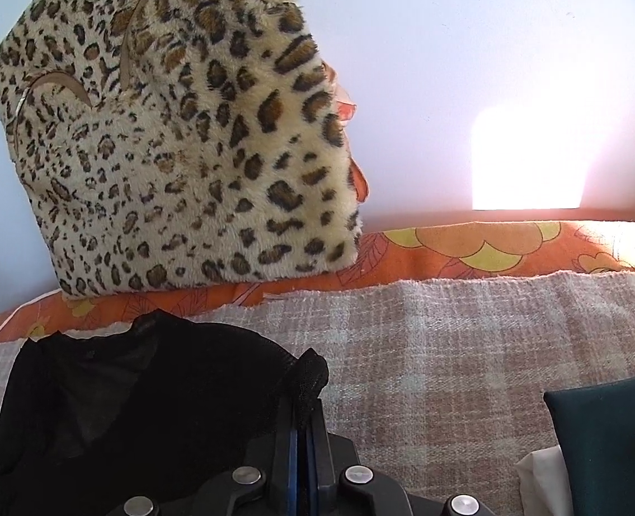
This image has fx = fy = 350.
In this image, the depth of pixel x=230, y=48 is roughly 0.203 m.
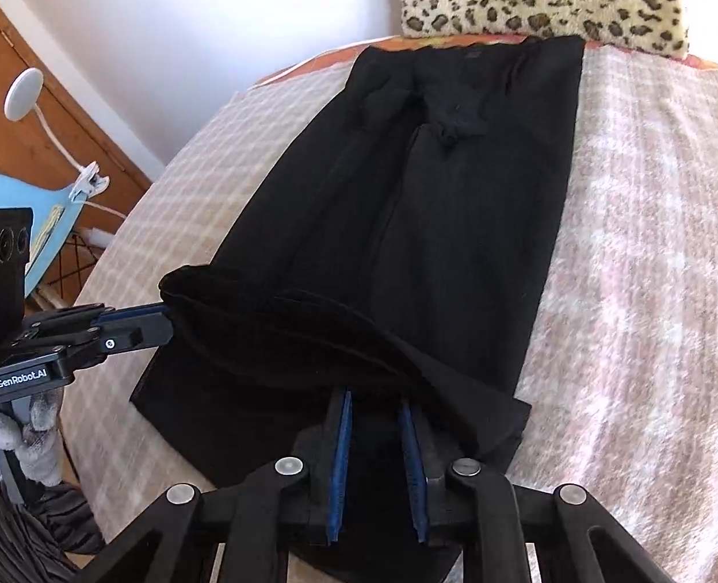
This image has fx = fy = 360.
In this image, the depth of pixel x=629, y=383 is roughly 0.104 m.
